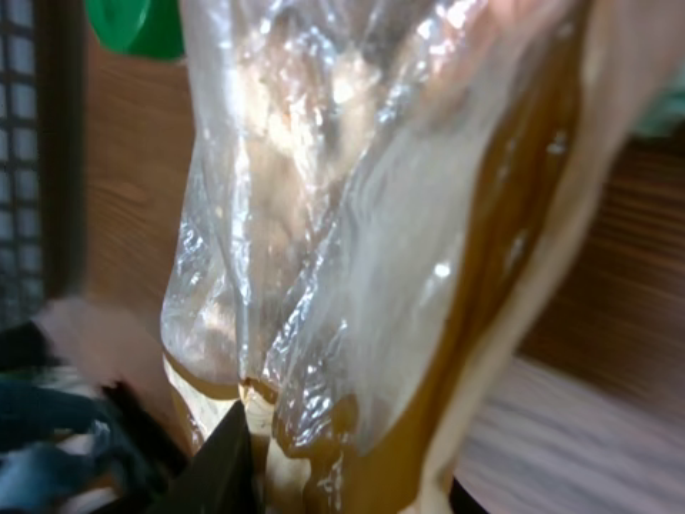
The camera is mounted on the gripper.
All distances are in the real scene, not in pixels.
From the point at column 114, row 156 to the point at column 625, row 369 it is 0.394 m.
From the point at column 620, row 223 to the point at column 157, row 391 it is 0.367 m.
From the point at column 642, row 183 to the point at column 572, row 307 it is 0.046 m.
